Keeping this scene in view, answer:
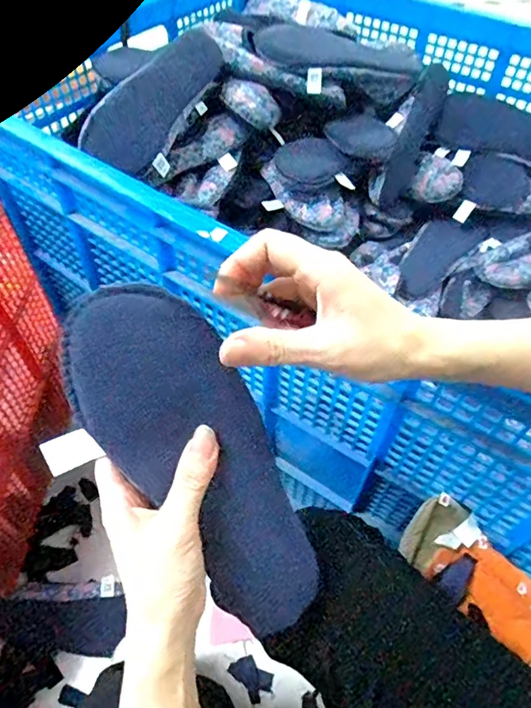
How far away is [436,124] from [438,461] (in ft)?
2.391

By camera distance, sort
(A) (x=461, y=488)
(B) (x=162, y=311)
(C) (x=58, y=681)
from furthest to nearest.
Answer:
(C) (x=58, y=681)
(A) (x=461, y=488)
(B) (x=162, y=311)

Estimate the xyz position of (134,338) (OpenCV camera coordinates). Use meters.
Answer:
(-0.075, -0.009, 0.281)

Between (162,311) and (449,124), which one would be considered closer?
(162,311)

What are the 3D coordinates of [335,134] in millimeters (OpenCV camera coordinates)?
(120, -378, 843)

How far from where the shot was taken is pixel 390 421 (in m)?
0.479

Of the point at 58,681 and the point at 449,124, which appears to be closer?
the point at 58,681

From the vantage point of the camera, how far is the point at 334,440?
1.857 feet

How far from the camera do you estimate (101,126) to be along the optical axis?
26.31 inches

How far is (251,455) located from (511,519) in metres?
0.309

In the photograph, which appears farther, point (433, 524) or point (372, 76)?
point (372, 76)

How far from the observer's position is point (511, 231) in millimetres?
883

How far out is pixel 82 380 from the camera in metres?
0.274

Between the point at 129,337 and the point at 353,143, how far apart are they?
0.682 m

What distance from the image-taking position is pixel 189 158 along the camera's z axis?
2.505 ft

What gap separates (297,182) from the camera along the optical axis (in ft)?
2.592

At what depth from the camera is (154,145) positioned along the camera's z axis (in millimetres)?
710

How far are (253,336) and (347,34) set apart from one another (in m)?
0.818

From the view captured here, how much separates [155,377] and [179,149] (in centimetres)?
57.4

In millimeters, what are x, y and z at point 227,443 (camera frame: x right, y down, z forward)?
(-24, 57, 313)

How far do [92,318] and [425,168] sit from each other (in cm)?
78.2

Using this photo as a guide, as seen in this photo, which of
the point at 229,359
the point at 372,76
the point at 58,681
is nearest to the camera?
the point at 229,359

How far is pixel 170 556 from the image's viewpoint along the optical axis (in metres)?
0.279
